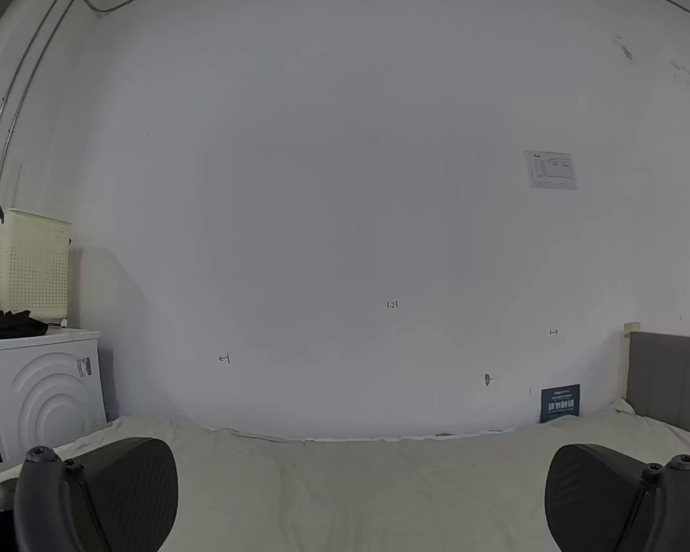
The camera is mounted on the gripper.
Input: From the camera, how far is the spot at pixel <392, 67>? I need it in m.
Output: 1.203 meters
Input: How far from the camera would you say the spot at pixel <338, 353> is? I need it in m.
Output: 1.135 meters
Input: For this image, determine the depth of the spot at pixel <437, 43>. I need it in m.
Output: 1.192 meters
Input: The spot at pixel <165, 165> or the spot at pixel <544, 187>: which one is nearer the camera?
Output: the spot at pixel <544, 187>
